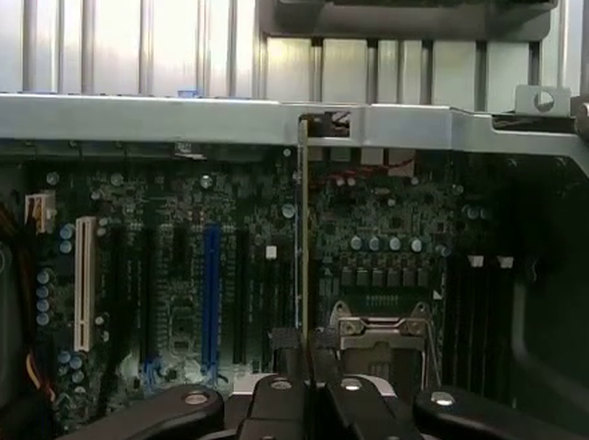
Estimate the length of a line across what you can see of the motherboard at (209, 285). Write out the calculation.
Actual span ~ 27.3 cm
Opposite edges: (37, 298), (445, 268)
Span in the image = sqrt((445 - 37)**2 + (298 - 268)**2) = 409 px
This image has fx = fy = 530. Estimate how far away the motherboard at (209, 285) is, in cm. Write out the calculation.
Distance from the camera = focal length * actual span / span in the image = 530 * 27.3 / 409 = 35.4 cm
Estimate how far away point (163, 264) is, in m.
0.349
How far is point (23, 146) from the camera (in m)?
0.231
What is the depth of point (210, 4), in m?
0.364
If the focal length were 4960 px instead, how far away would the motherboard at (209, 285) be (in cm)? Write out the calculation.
Distance from the camera = focal length * actual span / span in the image = 4960 * 27.3 / 409 = 331.1 cm
